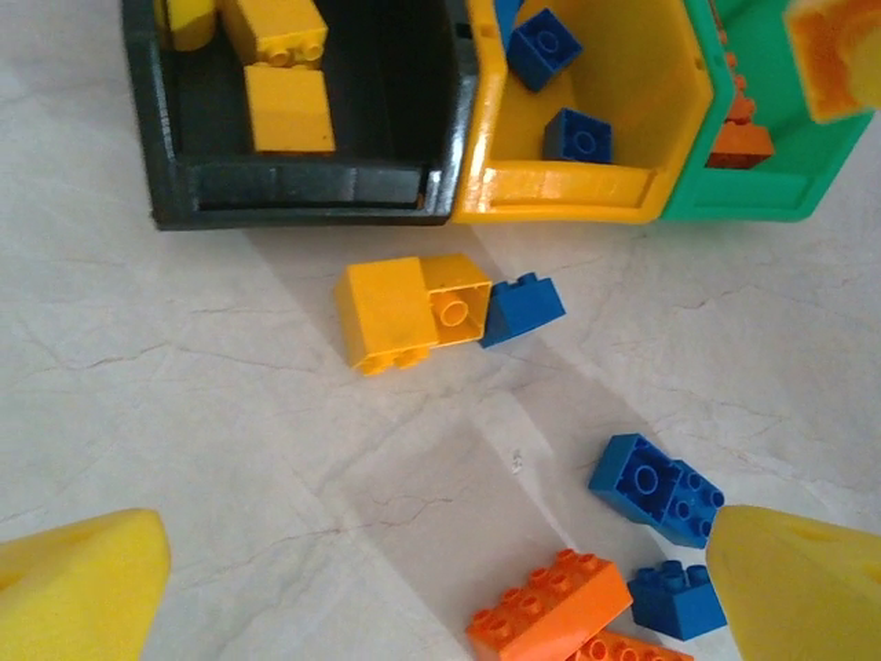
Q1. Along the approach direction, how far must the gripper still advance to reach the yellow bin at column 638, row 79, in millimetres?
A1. 239 mm

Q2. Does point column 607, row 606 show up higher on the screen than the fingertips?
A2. nope

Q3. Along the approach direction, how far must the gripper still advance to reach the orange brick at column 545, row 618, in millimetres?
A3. 73 mm

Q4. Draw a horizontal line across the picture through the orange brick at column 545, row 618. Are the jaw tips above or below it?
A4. above

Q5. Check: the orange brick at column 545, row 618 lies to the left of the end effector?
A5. nope

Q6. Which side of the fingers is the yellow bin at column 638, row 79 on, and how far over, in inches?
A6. right: 4.2 in

